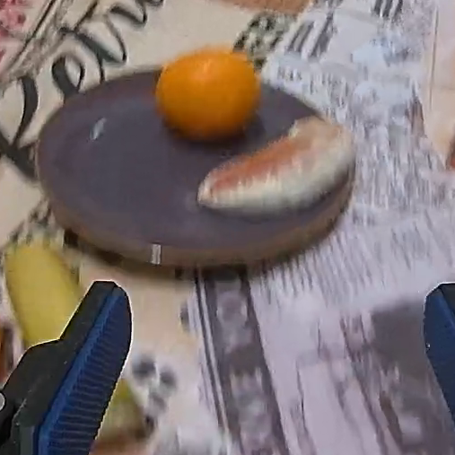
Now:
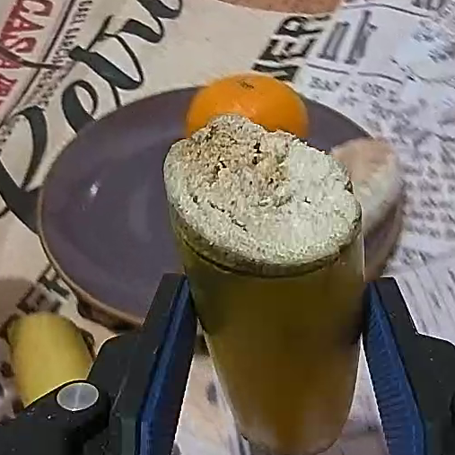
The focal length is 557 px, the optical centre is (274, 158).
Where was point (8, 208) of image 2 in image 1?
[1, 157]
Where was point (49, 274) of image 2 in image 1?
[42, 212]
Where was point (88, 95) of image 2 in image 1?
[75, 68]
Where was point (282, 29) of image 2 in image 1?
[253, 24]
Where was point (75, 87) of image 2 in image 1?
[64, 60]
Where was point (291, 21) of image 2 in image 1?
[262, 18]
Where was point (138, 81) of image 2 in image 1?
[121, 59]
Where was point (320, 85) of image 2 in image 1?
[285, 76]
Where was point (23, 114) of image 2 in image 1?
[15, 80]
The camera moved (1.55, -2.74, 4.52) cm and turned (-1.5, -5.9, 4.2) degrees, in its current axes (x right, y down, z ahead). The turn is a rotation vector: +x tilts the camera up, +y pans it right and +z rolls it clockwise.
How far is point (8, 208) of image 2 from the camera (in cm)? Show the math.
Same point in image 1: (1, 157)
Lens distortion: too large to triangulate
Depth by eye: about 30.8 cm
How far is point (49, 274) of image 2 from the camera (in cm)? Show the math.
Same point in image 1: (42, 212)
Lens distortion: too large to triangulate
Depth by eye: about 27.8 cm
